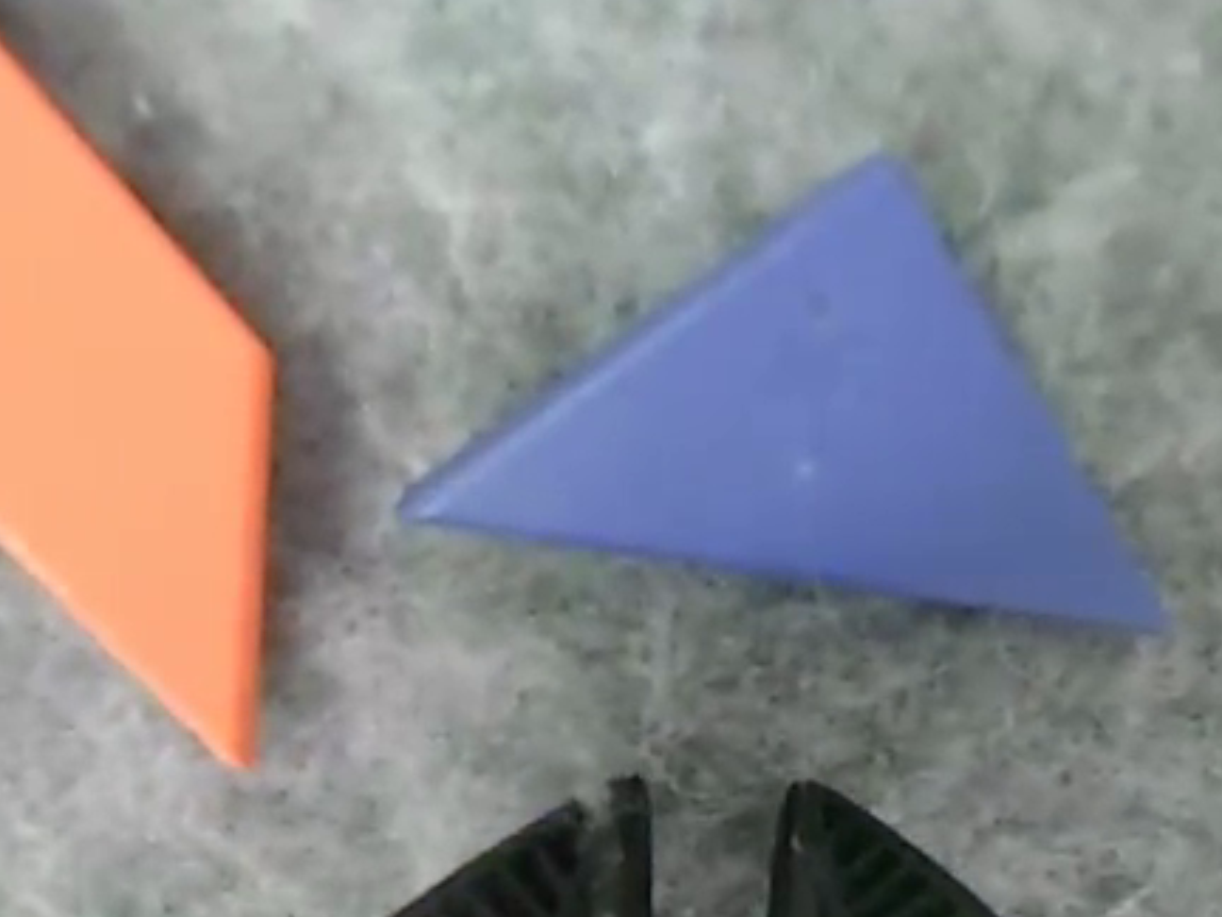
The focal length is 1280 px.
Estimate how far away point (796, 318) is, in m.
0.099
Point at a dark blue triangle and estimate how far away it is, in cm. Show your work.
Location: (821, 437)
Endpoints: (779, 576), (841, 174)
Size in the image = √((841 - 779)² + (576 - 174)²) = 407 px
Physical size ≈ 3.2 cm
Distance from the camera = focal length · physical size / size in the image = 1280 · 3.2 / 407 = 10.1 cm
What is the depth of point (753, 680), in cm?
12.0
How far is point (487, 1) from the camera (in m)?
0.103
